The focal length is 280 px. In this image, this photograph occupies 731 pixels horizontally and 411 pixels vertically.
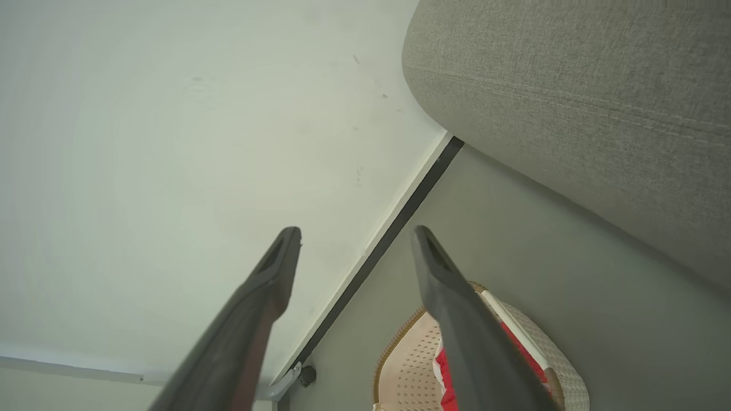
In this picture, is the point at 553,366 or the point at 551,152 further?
the point at 553,366

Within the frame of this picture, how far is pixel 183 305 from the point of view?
768 millimetres

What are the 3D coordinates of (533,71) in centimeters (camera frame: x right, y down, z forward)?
(12.6, -11.8, 20.6)

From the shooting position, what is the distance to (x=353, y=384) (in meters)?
0.771

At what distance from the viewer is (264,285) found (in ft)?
0.261

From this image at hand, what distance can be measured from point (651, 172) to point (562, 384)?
0.269m

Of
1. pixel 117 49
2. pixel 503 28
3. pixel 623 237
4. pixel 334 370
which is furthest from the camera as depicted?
pixel 334 370

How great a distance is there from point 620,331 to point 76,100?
0.939 meters

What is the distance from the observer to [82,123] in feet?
1.573

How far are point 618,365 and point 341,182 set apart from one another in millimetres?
588

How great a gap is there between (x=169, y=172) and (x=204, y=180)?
6.8 centimetres

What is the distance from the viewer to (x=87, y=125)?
48.4 centimetres

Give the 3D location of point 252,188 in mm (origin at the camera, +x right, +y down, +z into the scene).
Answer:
(-266, -86, 631)

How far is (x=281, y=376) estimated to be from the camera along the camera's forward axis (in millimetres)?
1021

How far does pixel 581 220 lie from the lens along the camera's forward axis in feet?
1.403

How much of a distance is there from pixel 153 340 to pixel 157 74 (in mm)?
763

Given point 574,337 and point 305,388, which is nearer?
point 574,337

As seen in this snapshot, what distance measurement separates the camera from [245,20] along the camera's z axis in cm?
46.3

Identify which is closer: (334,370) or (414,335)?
(414,335)

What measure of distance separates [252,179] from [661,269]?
2.345ft

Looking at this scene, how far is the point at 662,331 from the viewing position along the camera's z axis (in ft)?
1.021

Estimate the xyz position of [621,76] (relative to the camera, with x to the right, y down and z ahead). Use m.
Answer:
(0.147, -0.087, 0.151)

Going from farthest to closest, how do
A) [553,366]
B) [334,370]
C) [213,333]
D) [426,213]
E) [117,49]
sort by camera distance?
[334,370] → [426,213] → [117,49] → [553,366] → [213,333]
